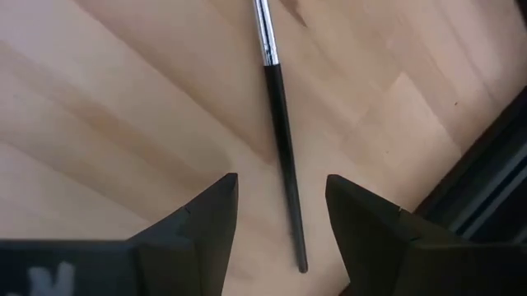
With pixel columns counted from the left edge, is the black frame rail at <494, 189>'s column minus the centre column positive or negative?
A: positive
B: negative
A: positive
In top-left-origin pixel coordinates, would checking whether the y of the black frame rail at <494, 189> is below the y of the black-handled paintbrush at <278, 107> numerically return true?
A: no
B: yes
A: no
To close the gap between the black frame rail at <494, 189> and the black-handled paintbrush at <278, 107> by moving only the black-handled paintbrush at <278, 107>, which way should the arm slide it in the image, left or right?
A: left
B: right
B: right
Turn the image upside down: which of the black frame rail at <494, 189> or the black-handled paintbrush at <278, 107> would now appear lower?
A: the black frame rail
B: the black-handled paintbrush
B: the black-handled paintbrush
